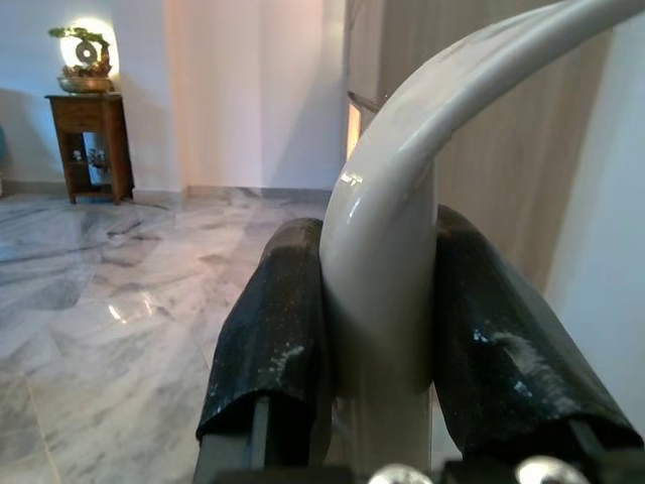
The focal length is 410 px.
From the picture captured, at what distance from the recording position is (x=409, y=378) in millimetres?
72

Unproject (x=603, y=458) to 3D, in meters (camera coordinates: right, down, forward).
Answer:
(0.043, 0.034, 0.062)

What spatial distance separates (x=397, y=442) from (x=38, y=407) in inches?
51.50

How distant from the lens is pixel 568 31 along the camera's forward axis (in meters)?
0.076

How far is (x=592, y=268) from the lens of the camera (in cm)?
80.5

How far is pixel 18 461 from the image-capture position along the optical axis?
0.915 meters

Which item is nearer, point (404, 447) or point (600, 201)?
point (404, 447)

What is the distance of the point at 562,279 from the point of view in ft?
2.934

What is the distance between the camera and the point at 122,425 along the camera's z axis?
1.014m

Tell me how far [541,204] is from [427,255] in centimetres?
94.0

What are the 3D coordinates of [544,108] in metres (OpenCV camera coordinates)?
(0.443, -0.251, 0.818)

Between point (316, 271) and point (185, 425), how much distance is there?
1.112m

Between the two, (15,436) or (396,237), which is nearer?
(396,237)

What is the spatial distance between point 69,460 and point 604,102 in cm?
136.1

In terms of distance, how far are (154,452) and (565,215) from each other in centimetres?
106.6

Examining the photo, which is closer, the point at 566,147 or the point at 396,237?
the point at 396,237

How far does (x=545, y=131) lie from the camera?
83.2 cm

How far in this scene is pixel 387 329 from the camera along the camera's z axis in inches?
2.69

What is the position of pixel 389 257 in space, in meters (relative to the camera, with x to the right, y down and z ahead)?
(0.010, 0.004, 0.064)

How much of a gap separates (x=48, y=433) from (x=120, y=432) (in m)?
0.168

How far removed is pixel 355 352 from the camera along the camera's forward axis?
0.070 m
